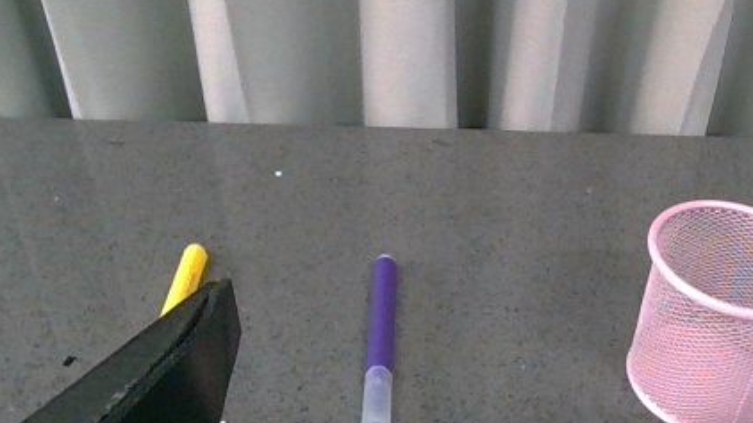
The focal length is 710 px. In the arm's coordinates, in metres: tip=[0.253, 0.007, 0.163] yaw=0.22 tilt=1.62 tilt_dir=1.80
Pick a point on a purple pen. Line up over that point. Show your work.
Purple pen: at (380, 322)
Spot straight below the gripper: below the image
Error right in the image ≈ -0.047 m
Error up in the image ≈ 0.258 m
Image right, in the arm's axes = (cos(yaw), sin(yaw)) = (cos(0.22), sin(0.22)) = (0.976, 0.218)
Image up, in the arm's axes = (-sin(yaw), cos(yaw)) = (-0.218, 0.976)
Move = error right × image right + error up × image up = -0.047 × (0.976, 0.218) + 0.258 × (-0.218, 0.976) = (-0.102, 0.242) m
Target = tip + move = (0.253, 0.007) + (-0.102, 0.242) = (0.151, 0.249) m
Length of the move = √((-0.102)² + 0.242²) = 0.263 m
Lined up already (within 0.02 m)? 0.263 ≥ 0.02, so no
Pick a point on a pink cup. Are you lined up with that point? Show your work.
Pink cup: at (730, 318)
Spot straight below the gripper: below the image
Error right in the image ≈ 0.120 m
Error up in the image ≈ 0.171 m
Image right, in the arm's axes = (cos(yaw), sin(yaw)) = (cos(0.22), sin(0.22)) = (0.976, 0.218)
Image up, in the arm's axes = (-sin(yaw), cos(yaw)) = (-0.218, 0.976)
Move = error right × image right + error up × image up = 0.120 × (0.976, 0.218) + 0.171 × (-0.218, 0.976) = (0.080, 0.193) m
Target = tip + move = (0.253, 0.007) + (0.080, 0.193) = (0.333, 0.200) m
Length of the move = √(0.080² + 0.193²) = 0.209 m
Lined up (within 0.02 m)? 0.209 ≥ 0.02, so no
